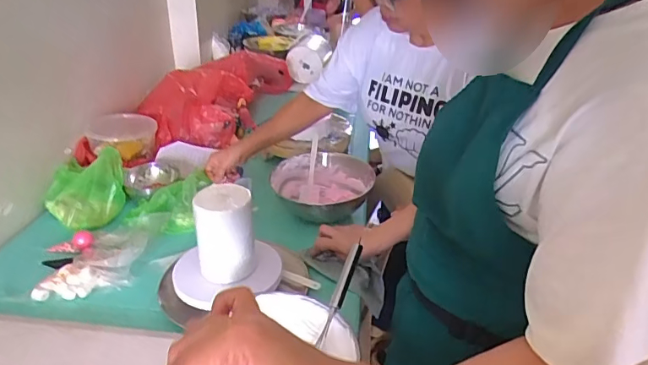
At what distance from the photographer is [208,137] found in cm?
134.4

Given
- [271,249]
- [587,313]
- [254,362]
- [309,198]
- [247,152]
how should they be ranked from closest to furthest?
[254,362]
[587,313]
[271,249]
[309,198]
[247,152]

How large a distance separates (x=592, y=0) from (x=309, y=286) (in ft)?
2.06

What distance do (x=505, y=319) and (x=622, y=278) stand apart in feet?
0.54

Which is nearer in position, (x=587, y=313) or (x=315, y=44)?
(x=587, y=313)

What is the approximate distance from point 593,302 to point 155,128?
1.17 meters

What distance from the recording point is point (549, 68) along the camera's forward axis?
0.49m

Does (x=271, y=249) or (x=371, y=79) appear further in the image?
(x=371, y=79)

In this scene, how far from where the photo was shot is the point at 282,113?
4.078ft

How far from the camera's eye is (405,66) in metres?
1.03

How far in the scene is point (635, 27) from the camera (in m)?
0.45

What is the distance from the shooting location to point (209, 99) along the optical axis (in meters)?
1.49

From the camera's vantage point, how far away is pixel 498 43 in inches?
27.17

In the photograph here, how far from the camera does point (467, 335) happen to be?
1.946 feet

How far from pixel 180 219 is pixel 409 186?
555 mm

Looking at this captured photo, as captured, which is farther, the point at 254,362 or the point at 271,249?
the point at 271,249

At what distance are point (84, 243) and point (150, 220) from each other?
0.445 ft

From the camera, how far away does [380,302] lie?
3.120 ft

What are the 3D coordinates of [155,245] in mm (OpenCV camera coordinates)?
(-363, 136, 1048)

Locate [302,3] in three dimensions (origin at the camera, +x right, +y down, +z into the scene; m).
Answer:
(-0.114, -0.960, 2.610)

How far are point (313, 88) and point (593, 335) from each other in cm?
87.1

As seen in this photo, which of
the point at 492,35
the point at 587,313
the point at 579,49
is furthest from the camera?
the point at 492,35

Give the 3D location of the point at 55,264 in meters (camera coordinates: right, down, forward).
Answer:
(-0.534, 0.162, 0.965)
